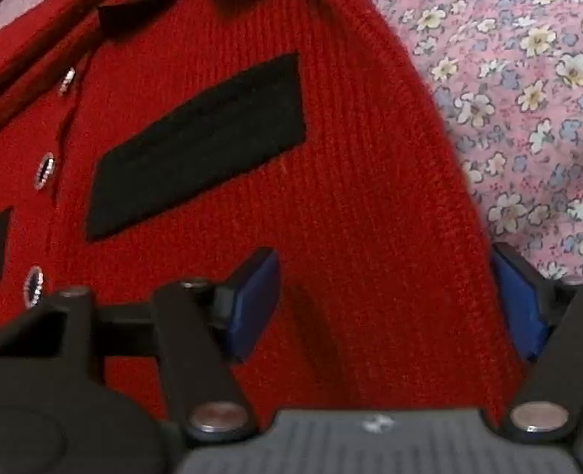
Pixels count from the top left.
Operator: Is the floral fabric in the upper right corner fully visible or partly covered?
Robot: Partly covered
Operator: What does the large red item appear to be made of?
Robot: It appears to be made of ribbed, knitted yarn.
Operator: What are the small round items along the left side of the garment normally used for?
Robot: Fastening clothing
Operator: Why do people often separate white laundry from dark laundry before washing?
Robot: They do so to prevent dye from the dark items from staining the white ones.
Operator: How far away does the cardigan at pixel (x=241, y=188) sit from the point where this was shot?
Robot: roughly 19.5 centimeters
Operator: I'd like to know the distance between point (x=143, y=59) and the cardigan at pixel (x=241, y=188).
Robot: roughly 13.3 centimeters
